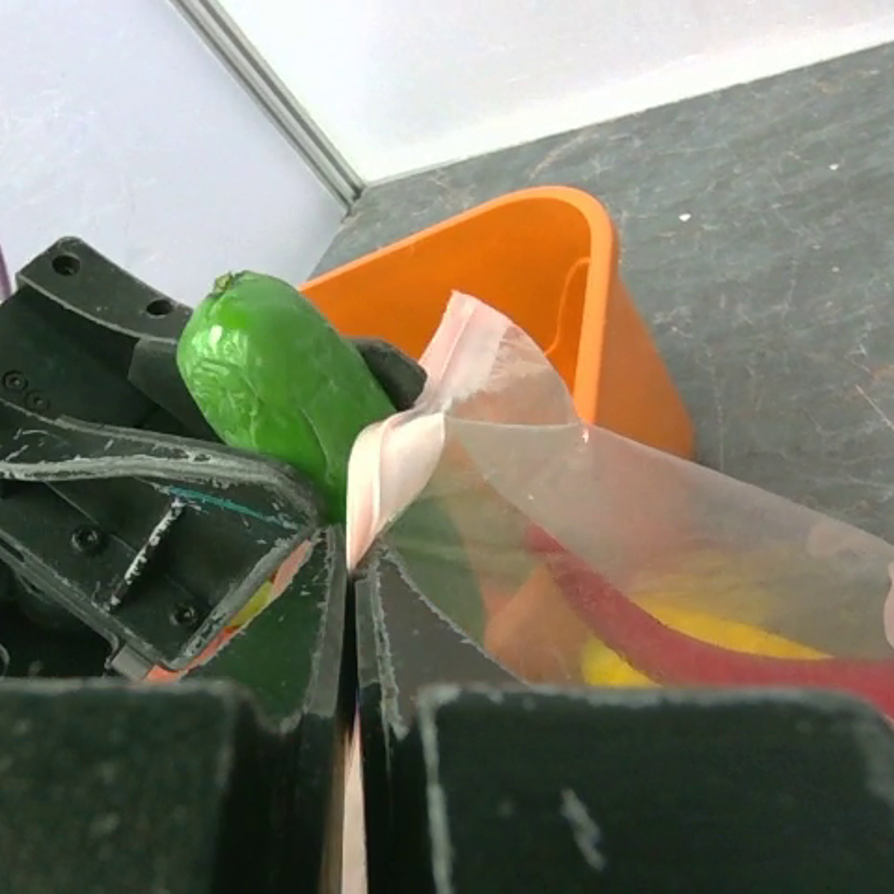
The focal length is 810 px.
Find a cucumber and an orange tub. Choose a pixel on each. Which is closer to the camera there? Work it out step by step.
Cucumber: at (280, 380), depth ≈ 14.0 cm
Orange tub: at (520, 252), depth ≈ 44.4 cm
Comparison: 14.0 < 44.4
Closer to the camera: cucumber
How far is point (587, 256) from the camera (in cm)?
41.2
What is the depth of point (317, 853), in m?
0.058
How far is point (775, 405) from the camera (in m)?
0.446
